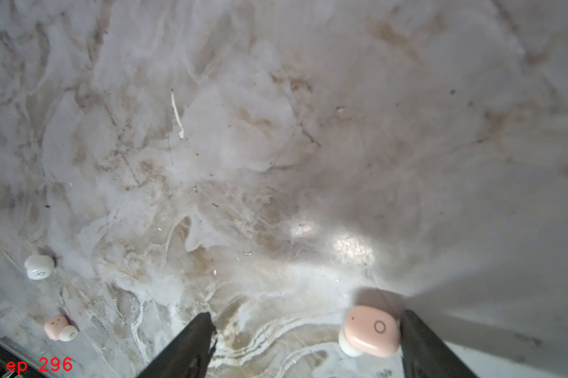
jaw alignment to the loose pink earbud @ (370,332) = Right by 26 mm, down by 1 mm
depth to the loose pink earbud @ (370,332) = 93 mm
